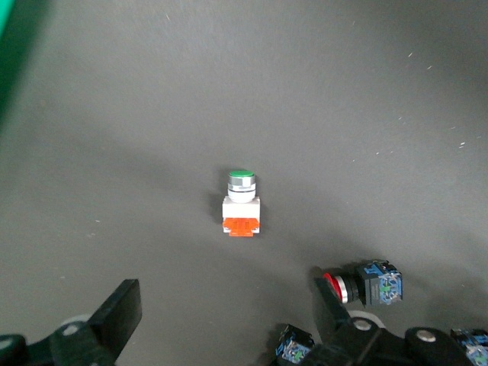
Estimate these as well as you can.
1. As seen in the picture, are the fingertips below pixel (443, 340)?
No.
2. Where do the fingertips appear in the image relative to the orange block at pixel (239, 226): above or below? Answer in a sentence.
The fingertips appear below the orange block at pixel (239, 226) in the image.
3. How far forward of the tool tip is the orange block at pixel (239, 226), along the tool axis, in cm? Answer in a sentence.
Along the tool axis, the orange block at pixel (239, 226) sits beyond the tool tip by 13.2 centimeters.
